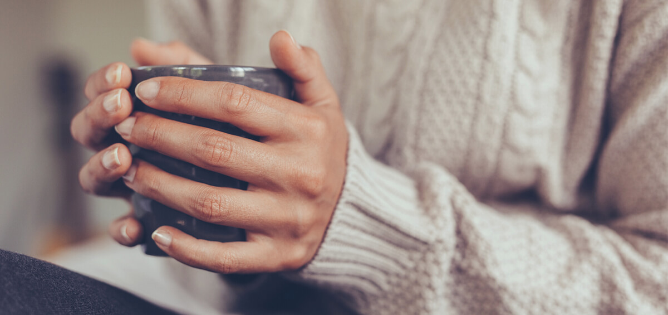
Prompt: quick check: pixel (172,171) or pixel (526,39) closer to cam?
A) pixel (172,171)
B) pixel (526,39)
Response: A

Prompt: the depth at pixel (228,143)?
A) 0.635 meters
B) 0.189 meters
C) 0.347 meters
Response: B

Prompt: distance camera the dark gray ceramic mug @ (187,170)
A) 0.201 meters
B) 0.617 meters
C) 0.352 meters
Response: A

